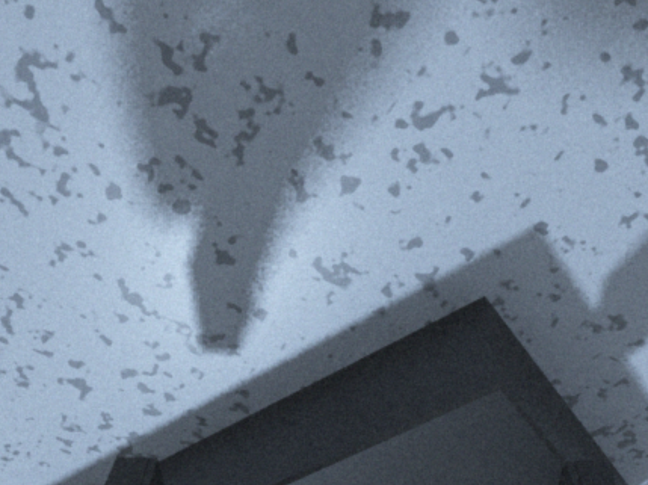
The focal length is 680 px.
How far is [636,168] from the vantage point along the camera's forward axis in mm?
109

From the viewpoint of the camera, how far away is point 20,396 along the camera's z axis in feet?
0.489

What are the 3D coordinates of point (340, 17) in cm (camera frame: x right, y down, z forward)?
(0.3, -3.2, 10.0)

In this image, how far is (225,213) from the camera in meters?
0.120

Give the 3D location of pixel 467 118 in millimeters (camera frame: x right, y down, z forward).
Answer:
(23, -19, 106)

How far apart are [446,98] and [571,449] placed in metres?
0.068

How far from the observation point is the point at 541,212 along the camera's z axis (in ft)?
0.375

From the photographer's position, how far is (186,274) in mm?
127

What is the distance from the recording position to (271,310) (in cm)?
13.1

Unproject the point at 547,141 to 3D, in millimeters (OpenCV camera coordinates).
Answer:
(36, -16, 107)

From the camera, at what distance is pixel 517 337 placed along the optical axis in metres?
0.130

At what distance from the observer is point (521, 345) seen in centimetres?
12.9

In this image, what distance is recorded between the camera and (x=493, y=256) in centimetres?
12.0
